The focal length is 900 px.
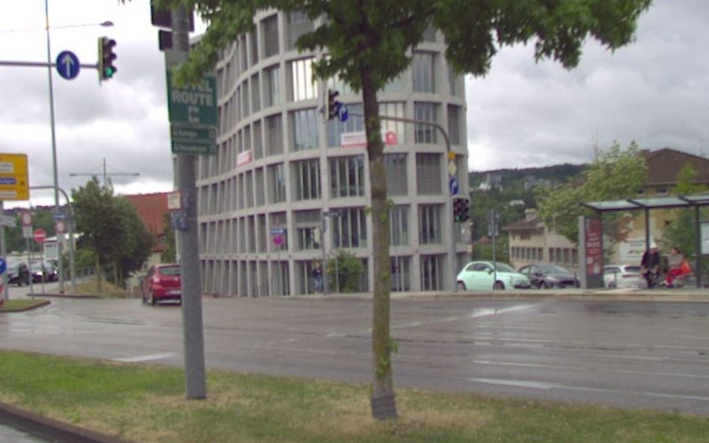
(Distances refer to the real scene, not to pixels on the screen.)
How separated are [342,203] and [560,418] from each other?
186 feet

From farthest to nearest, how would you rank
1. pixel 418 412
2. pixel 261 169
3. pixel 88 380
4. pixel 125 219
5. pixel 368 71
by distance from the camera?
pixel 261 169
pixel 125 219
pixel 88 380
pixel 418 412
pixel 368 71

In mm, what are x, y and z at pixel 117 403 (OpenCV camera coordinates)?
(-2526, 1878, 9263)

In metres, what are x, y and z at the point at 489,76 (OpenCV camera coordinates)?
(1.32, -1.39, 9.19)

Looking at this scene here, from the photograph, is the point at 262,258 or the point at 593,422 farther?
the point at 262,258

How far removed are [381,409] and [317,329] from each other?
13.8m

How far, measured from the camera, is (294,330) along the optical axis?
21066 millimetres

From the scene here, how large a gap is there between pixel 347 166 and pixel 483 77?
56.4 metres

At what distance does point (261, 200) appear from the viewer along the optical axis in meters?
71.9

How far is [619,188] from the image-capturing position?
34687mm

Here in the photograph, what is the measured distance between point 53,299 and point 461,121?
38.6 meters

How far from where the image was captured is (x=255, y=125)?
7203 centimetres

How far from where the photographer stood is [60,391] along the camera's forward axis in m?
10.5

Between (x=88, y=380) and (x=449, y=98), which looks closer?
(x=88, y=380)

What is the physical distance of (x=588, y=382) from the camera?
38.2 feet

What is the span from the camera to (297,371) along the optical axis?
13.2 meters

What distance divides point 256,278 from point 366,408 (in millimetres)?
65155

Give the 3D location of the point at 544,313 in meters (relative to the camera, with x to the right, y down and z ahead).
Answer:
(5.10, 2.45, 24.90)

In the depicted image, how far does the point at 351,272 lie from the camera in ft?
183

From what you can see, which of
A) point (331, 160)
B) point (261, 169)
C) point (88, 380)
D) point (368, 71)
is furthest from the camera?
point (261, 169)

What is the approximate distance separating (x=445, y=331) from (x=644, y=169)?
1763 cm

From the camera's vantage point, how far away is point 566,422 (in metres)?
7.96

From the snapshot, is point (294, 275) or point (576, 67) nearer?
point (576, 67)
